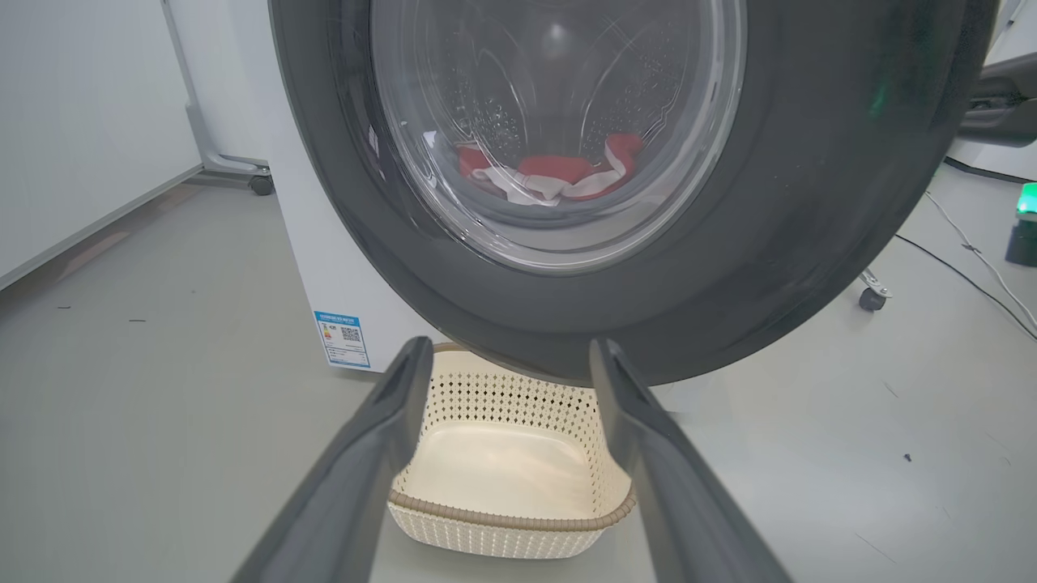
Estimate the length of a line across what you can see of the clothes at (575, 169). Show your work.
Real size ≈ 18.5 cm
Edges: (467, 177), (635, 166)
Size in pixels = √((635 - 467)² + (177 - 166)²) = 168 px
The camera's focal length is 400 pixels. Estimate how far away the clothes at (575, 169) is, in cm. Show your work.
Distance = focal length · real size / size in pixels = 400 · 18.5 / 168 = 44.0 cm
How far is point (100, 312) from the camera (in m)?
0.692
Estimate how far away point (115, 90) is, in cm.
78.2
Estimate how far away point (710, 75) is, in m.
0.348
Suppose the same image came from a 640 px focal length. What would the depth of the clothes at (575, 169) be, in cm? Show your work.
Distance = focal length · real size / size in pixels = 640 · 18.5 / 168 = 70.5 cm
